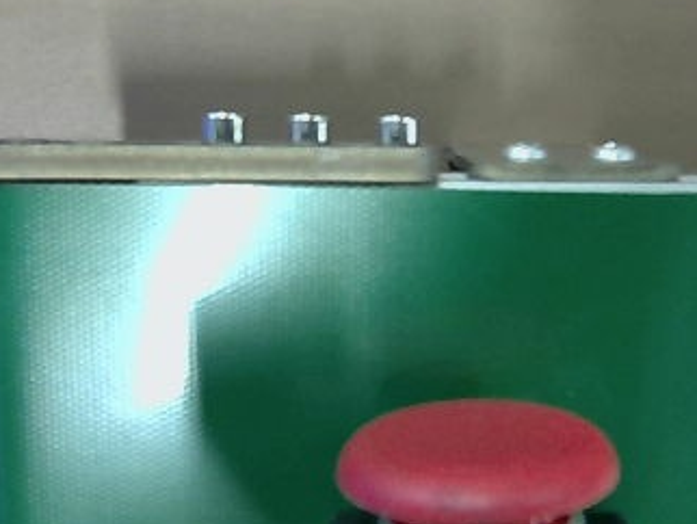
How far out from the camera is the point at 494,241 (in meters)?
0.159

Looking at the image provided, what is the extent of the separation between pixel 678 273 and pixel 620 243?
0.011 metres

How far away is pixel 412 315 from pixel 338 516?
3.3 centimetres

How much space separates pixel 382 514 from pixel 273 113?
0.366 ft

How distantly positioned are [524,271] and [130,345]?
0.064 m

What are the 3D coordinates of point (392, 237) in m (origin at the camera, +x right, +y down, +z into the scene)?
(0.007, -0.004, 0.160)

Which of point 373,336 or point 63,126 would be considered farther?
point 63,126

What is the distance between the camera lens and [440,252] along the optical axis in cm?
16.0

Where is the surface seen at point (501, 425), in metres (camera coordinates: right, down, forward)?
(0.023, 0.025, 0.153)

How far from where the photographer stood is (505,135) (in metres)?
0.226

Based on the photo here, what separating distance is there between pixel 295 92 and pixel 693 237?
0.102 m

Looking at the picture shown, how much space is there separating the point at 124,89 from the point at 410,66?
0.212 ft

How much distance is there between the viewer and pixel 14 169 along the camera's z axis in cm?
16.0

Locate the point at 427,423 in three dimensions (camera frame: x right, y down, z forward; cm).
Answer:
(1.2, 2.5, 15.5)

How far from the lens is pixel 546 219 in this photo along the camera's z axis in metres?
0.158

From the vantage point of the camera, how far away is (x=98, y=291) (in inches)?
6.44

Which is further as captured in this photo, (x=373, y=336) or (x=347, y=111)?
(x=347, y=111)

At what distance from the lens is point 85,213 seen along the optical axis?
16.2 centimetres

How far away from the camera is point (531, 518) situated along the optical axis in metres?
0.137

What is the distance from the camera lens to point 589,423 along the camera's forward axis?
16.4cm

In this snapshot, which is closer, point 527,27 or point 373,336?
point 373,336
